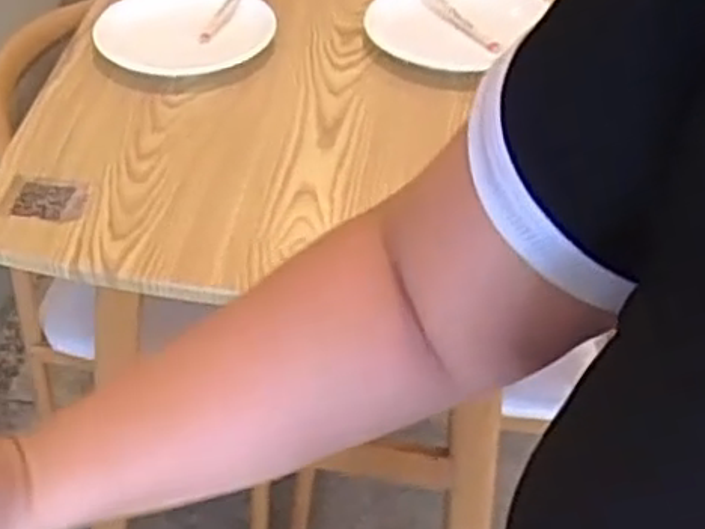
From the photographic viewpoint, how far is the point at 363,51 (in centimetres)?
98.2

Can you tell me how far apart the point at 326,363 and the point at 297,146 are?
52.4 centimetres

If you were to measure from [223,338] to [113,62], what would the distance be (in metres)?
0.636

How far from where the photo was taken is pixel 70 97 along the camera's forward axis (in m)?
0.894

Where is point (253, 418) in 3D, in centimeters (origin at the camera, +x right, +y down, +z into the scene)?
(-4.0, 6.2, 36.4)

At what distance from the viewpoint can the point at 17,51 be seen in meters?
0.997

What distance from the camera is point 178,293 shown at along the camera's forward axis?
722mm

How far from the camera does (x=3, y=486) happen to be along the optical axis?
12.35 inches

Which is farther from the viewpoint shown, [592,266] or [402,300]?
[402,300]

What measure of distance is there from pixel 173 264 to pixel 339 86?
303mm

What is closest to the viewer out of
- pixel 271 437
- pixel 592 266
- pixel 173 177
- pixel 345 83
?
pixel 592 266

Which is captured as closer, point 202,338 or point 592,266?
point 592,266

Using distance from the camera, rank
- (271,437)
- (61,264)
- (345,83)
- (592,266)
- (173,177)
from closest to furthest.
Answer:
(592,266), (271,437), (61,264), (173,177), (345,83)

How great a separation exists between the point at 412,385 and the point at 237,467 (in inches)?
3.06

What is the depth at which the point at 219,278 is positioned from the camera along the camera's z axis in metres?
0.729

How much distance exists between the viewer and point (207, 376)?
363 millimetres

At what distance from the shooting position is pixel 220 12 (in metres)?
0.992

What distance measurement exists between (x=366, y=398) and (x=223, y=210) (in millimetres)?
441

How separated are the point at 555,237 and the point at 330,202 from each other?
0.508 m

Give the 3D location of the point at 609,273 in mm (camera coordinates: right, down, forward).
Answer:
(74, 3, 302)

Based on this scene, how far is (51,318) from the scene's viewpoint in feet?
3.582

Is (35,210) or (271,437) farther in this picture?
(35,210)

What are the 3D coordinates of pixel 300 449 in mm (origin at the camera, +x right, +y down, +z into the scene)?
(-22, 76, 373)
